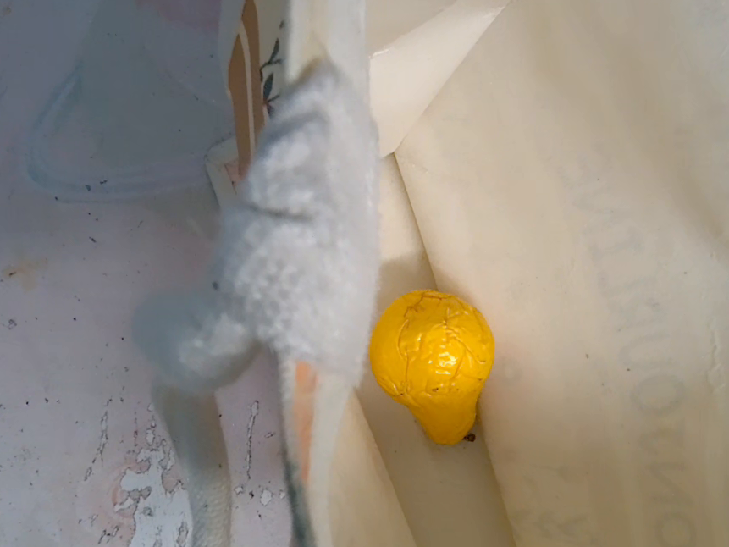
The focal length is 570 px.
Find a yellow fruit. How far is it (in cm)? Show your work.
Pixel: (433, 334)
Opposite edges: (388, 306), (478, 399)
Size in the image = sqrt((478 - 388)^2 + (399 - 306)^2) = 129 px
Physical size: about 6.4 cm
Distance from the camera = focal length * physical size / size in the image = 570 * 6.4 / 129 = 28.3 cm
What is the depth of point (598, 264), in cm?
25.3
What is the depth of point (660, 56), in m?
0.19
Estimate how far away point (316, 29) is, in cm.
7.9
